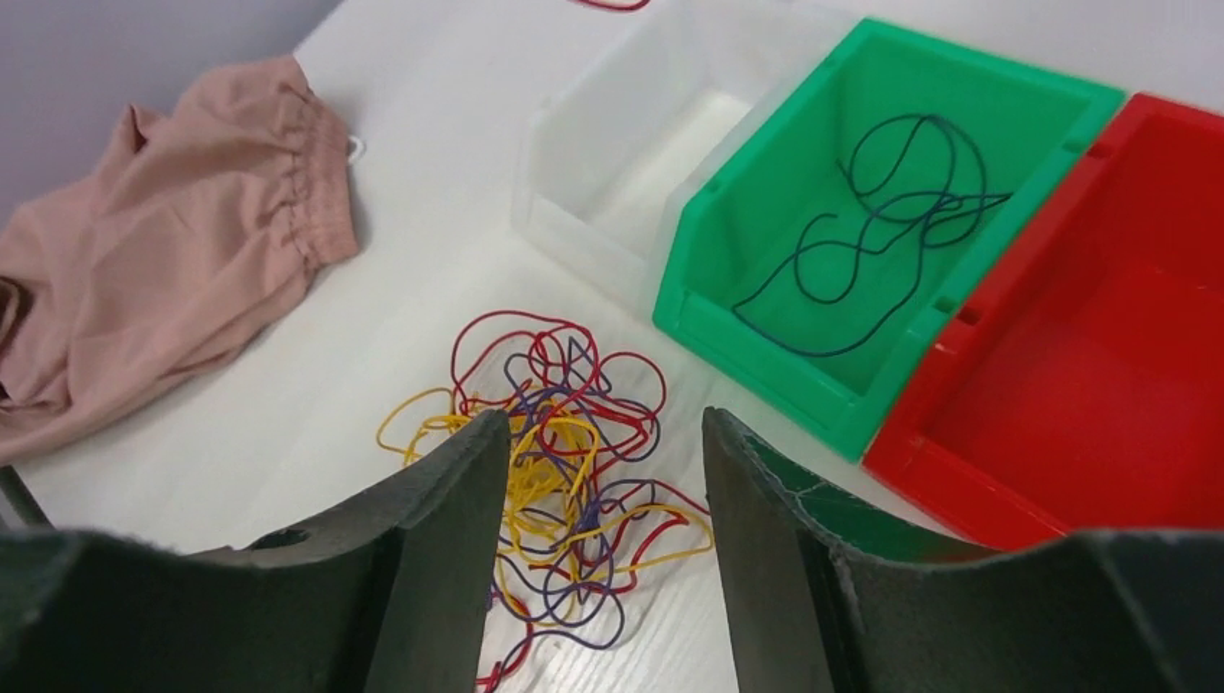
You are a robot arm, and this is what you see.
Q: Would the pink cloth at <163, 256> have to shift to the right or to the left to be centred horizontally in the shot?
a) right
b) left
A: a
Q: The green plastic bin at <1031, 111> is the target. Which way does the pink cloth at <163, 256> have to move in the image to reach it, right or left?
a) left
b) right
A: b
Q: To put the green plastic bin at <1031, 111> at the pink cloth at <163, 256>, which way in the frame must it move? Pick up or down.
a) down
b) up
A: a
Q: For the pink cloth at <163, 256> to reach the green plastic bin at <1031, 111>, which depth direction relative to the camera is needed: farther or closer?
a) closer
b) farther
A: a
